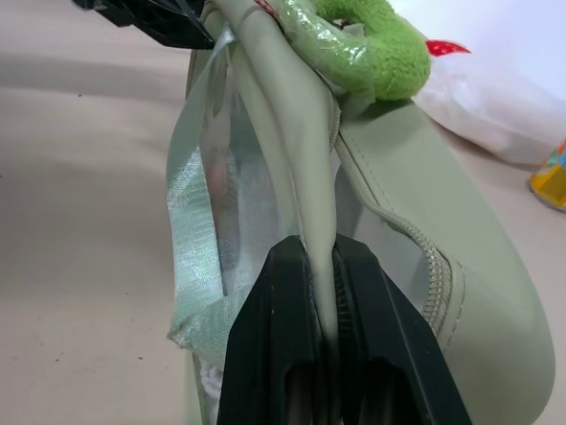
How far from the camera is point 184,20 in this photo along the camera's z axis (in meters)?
0.197

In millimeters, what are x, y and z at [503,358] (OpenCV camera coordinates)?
(50, 33, 86)

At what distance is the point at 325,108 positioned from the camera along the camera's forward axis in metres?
0.114

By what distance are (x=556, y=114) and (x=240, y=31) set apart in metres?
0.435

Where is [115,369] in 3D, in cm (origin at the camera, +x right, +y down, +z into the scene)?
(-8.9, 8.3, 19.9)

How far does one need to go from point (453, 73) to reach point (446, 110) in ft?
0.148

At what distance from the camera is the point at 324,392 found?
0.068 m

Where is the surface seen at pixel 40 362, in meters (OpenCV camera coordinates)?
(-0.125, 0.077, 0.192)

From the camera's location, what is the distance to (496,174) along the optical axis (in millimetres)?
446

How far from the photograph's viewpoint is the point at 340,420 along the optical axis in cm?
6.8

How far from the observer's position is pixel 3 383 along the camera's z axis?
0.181 meters

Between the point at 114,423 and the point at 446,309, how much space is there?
175 mm

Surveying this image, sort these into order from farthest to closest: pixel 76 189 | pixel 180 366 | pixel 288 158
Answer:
pixel 76 189 > pixel 180 366 > pixel 288 158

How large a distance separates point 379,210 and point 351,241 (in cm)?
1.9

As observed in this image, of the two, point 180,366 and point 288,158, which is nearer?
point 288,158

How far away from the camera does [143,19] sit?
0.204 metres

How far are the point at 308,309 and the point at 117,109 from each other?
344 mm

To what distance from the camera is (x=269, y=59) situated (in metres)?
0.124

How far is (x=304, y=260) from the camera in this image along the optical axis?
7.8 centimetres

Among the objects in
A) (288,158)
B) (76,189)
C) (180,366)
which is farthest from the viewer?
(76,189)

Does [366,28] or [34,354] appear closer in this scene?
[366,28]

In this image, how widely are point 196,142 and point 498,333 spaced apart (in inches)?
5.64

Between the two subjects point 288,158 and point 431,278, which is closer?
point 431,278
